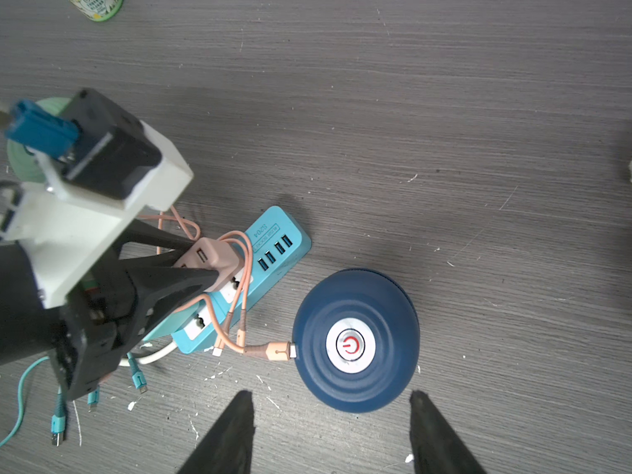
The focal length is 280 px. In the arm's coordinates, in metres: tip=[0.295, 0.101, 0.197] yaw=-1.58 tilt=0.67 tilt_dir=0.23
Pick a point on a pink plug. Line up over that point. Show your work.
Pink plug: at (276, 353)
Where the gripper would land: (367, 361)
Gap right in the image ≈ -0.057 m
Gap up in the image ≈ 0.001 m
Image right, in the arm's axes = (cos(yaw), sin(yaw)) = (cos(-1.58), sin(-1.58)) = (-0.009, -1.000)
Image up, in the arm's axes = (-sin(yaw), cos(yaw)) = (1.000, -0.009)
Move = gap right × image right + gap up × image up = -0.057 × (-0.009, -1.000) + 0.001 × (1.000, -0.009) = (0.002, 0.057) m
New position = tip + move = (0.295, 0.101) + (0.002, 0.057) = (0.297, 0.158) m
Distance to move = √(0.002² + 0.057²) = 0.057 m
Lined up before the move (within 0.02 m)? 0.057 ≥ 0.02, so no
